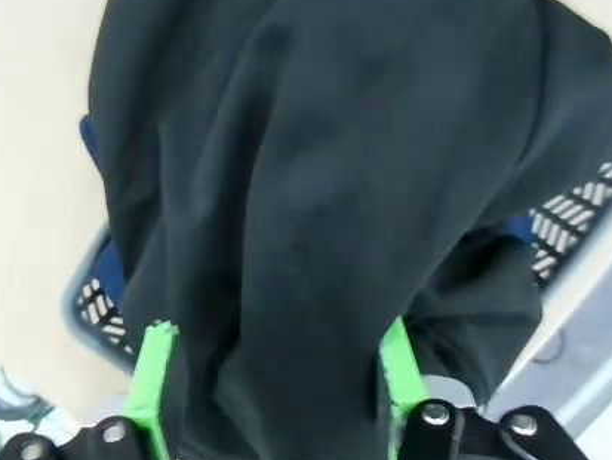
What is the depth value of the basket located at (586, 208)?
28.5 centimeters, roughly.
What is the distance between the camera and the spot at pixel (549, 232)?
29.8 centimeters, roughly.
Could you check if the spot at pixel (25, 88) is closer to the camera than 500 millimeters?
yep
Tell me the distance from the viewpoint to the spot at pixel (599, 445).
Roughly 131.3 centimeters.
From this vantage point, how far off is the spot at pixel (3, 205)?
Depth: 39.7 centimeters.
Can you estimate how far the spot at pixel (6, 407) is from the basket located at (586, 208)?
Looks like 69.0 centimeters.
